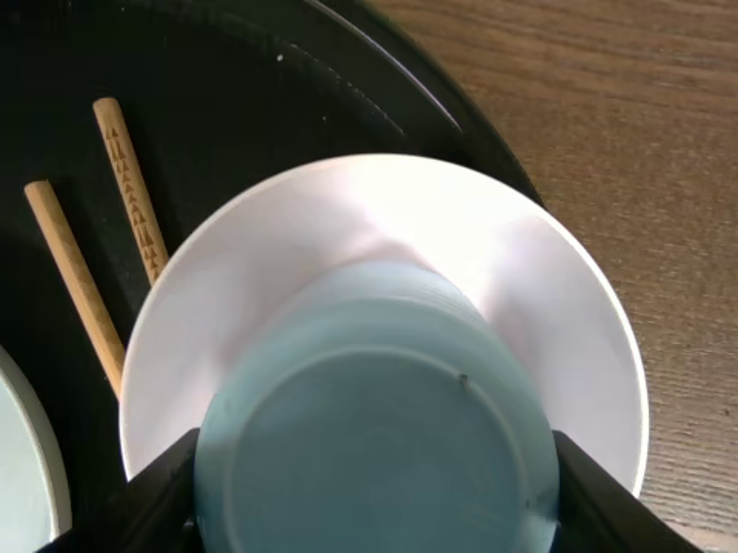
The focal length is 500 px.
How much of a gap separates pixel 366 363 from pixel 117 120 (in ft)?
0.46

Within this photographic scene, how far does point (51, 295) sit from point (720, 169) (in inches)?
8.84

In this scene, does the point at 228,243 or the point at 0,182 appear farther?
the point at 0,182

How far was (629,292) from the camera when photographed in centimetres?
16.2

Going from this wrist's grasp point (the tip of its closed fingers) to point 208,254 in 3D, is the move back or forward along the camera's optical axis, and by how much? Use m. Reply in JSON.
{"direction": "forward", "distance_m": 0.025}

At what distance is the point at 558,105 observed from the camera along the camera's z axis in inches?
6.46

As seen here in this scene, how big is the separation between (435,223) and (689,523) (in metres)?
0.13

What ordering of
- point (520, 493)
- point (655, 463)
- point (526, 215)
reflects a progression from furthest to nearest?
point (655, 463), point (526, 215), point (520, 493)

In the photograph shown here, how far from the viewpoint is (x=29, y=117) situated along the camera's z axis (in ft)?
0.55

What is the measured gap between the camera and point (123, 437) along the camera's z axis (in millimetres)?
116

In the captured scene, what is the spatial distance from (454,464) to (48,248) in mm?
158

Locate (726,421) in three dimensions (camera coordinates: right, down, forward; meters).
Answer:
(0.114, 0.046, 0.159)

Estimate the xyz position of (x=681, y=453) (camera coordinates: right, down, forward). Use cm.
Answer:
(10.0, 5.7, 15.9)

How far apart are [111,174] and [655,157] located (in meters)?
0.18

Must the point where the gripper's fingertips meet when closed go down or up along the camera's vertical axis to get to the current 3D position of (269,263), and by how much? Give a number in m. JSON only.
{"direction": "up", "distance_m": 0.038}

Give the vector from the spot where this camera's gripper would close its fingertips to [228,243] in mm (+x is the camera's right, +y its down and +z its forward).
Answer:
(-32, -43, 26)

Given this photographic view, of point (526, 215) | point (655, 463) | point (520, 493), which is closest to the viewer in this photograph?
point (520, 493)

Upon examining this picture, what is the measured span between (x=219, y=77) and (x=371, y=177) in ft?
0.26

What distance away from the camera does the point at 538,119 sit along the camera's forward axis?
0.16 metres

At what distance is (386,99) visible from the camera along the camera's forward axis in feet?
0.51

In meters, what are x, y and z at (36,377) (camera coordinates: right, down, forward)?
(-0.112, 0.034, 0.165)

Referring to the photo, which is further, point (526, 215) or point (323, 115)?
point (323, 115)

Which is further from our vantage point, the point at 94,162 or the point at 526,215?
the point at 94,162

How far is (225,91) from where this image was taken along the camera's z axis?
164mm

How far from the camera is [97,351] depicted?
0.528 feet

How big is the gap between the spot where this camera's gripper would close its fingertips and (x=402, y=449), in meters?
0.03

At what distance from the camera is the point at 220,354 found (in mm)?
133
